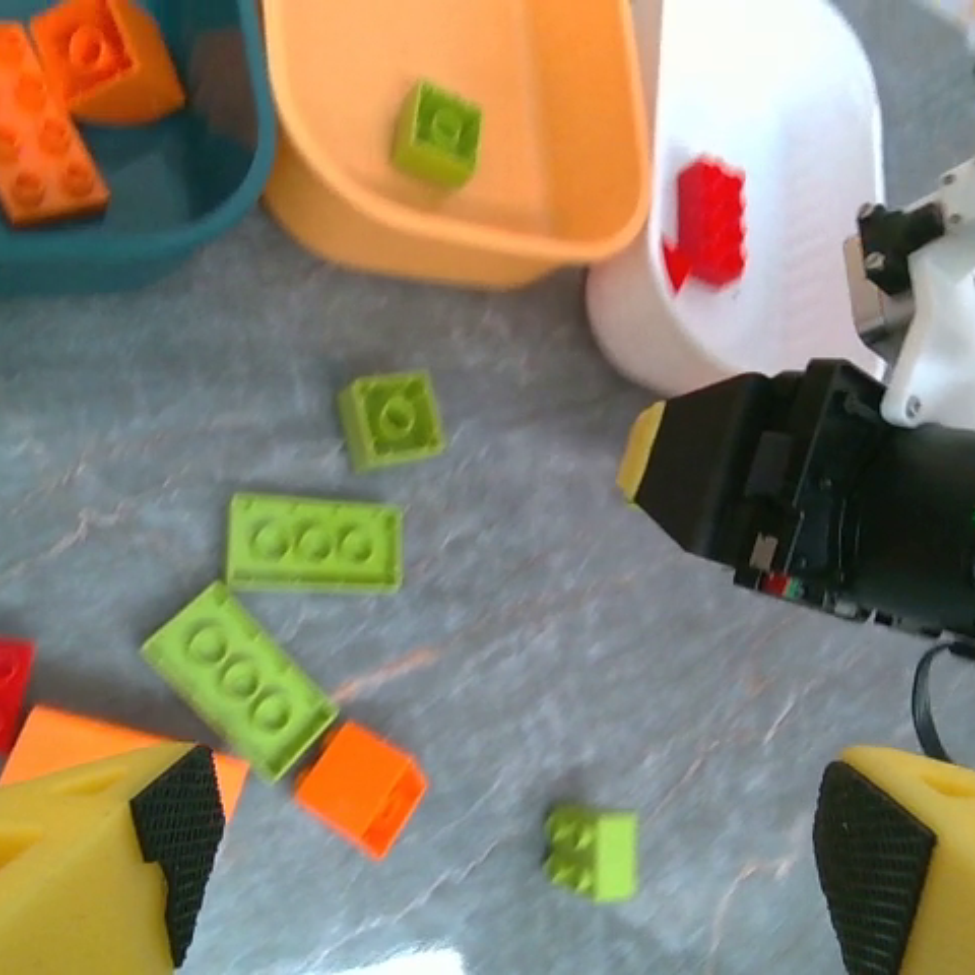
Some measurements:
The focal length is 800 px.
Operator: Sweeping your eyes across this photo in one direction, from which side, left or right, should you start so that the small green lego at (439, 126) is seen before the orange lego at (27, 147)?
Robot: Right
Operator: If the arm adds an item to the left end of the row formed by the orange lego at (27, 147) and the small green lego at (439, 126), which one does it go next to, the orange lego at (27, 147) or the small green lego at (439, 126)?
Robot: The orange lego
